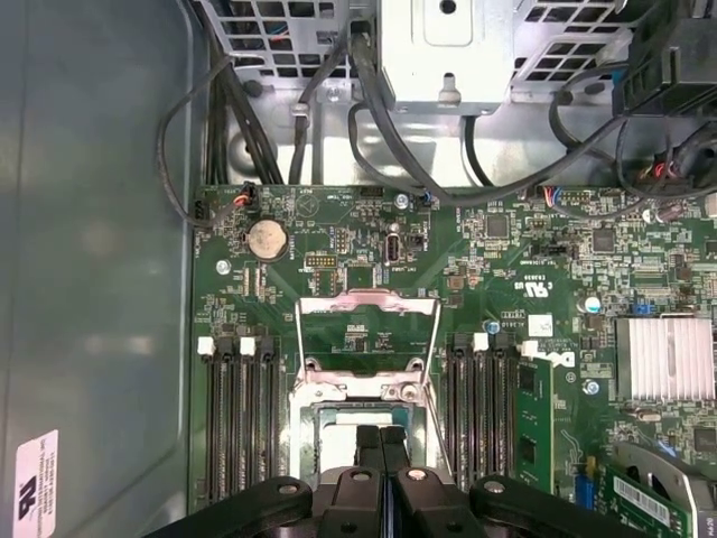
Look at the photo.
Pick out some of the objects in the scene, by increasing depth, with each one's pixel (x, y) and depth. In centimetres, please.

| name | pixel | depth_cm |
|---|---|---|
| black cable | [361, 56] | 17.2 |
| black cable | [337, 55] | 21.8 |
| silver heatsink | [667, 358] | 22.4 |
| black cable | [213, 73] | 22.5 |
| black memory slot | [235, 480] | 22.6 |
| black memory slot | [211, 407] | 22.7 |
| black cable | [687, 148] | 22.7 |
| black memory slot | [491, 464] | 22.7 |
| black memory slot | [512, 364] | 22.7 |
| black memory slot | [253, 377] | 22.8 |
| black cable | [567, 139] | 22.9 |
| black memory slot | [500, 362] | 22.9 |
| black memory slot | [472, 392] | 22.9 |
| black memory slot | [450, 387] | 23.0 |
| black memory slot | [273, 378] | 23.0 |
| black cable | [638, 204] | 23.3 |
| green expansion card | [524, 340] | 23.5 |
| black cable | [410, 187] | 23.7 |
| black cable | [469, 124] | 24.8 |

